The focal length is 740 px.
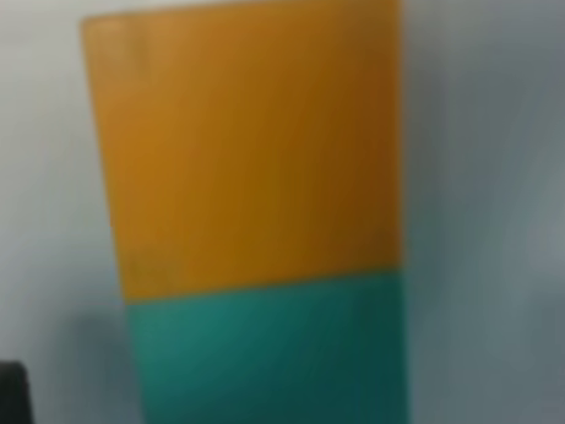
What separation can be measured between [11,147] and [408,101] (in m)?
0.07

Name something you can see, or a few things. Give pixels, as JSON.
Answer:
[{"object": "teal-green cube", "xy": [273, 384]}, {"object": "orange cube", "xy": [248, 140]}]

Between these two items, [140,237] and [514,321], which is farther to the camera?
[514,321]

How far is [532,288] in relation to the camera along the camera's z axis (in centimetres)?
15.5

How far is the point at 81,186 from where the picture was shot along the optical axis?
0.13 m

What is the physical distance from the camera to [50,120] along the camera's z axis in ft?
0.43

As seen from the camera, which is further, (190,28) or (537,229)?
(537,229)

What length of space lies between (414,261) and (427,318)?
0.043 feet

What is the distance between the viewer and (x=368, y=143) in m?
0.10

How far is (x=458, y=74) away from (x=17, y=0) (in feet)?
0.26

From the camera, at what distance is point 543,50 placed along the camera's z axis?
5.51 inches

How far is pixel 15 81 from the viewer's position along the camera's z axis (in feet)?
0.42

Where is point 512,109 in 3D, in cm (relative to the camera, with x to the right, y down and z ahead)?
(4.4, -1.9, 14.3)

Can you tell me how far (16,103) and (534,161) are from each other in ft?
0.32

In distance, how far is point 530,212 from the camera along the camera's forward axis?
5.89 inches

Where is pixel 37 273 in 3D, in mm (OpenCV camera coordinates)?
(-46, 12, 138)

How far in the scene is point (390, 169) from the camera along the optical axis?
10.4cm
